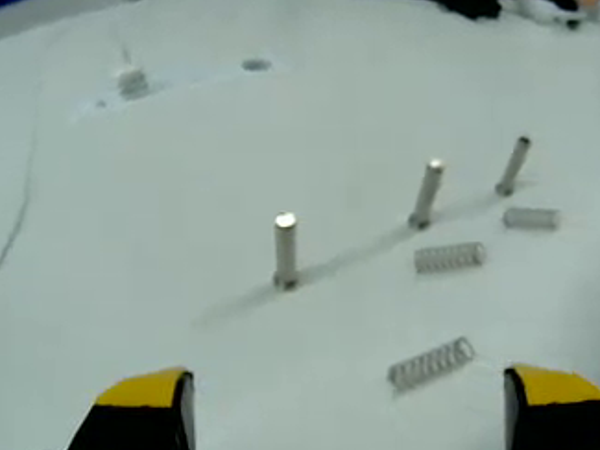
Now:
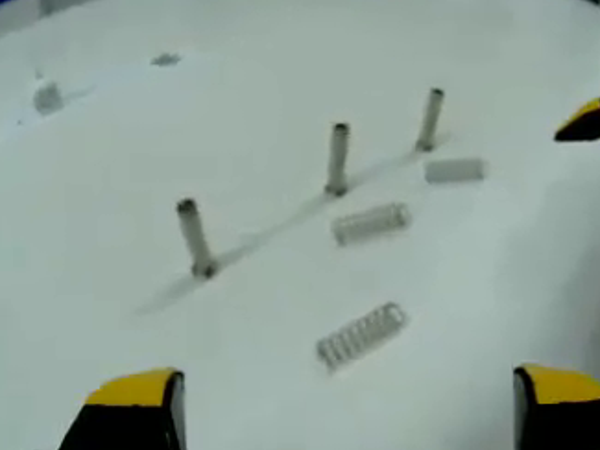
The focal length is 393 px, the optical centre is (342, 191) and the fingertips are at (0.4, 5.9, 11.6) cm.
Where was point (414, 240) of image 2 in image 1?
[488, 280]
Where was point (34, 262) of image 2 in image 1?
[104, 248]
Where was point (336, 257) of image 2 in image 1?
[414, 287]
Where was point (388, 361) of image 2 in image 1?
[454, 392]
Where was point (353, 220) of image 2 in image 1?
[433, 253]
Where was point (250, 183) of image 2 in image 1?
[336, 204]
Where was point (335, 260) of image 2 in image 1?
[412, 290]
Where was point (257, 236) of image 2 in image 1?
[340, 257]
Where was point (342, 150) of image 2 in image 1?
[432, 189]
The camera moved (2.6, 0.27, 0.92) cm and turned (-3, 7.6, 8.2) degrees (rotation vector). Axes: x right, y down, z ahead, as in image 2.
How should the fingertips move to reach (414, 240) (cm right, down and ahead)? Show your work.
Same point in image 1: (488, 280)
Lens distortion: too large to triangulate
Depth ≈ 27.0 cm
Right of the camera = (x - centre x) * depth / focal length = (414 - 342) * 27.0 / 393 = 4.9 cm
Down from the camera = (y - centre y) * depth / focal length = (240 - 191) * 27.0 / 393 = 3.4 cm
Offset = (right, down, depth) - fingertips = (4.9, 3.4, 27.0) - (0.4, 5.9, 11.6) = (4.5, -2.5, 15.4) cm
Is that point where the fingertips would close? no
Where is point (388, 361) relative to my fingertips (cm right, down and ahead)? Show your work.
Same point in image 1: (454, 392)
Lens distortion: too large to triangulate
Depth ≈ 20.2 cm
Right of the camera ≈ 2.5 cm
Down from the camera ≈ 9.4 cm
Offset = (right, down, depth) - fingertips = (2.5, 9.4, 20.2) - (0.4, 5.9, 11.6) = (2.1, 3.5, 8.6) cm
Is that point where the fingertips would close? no
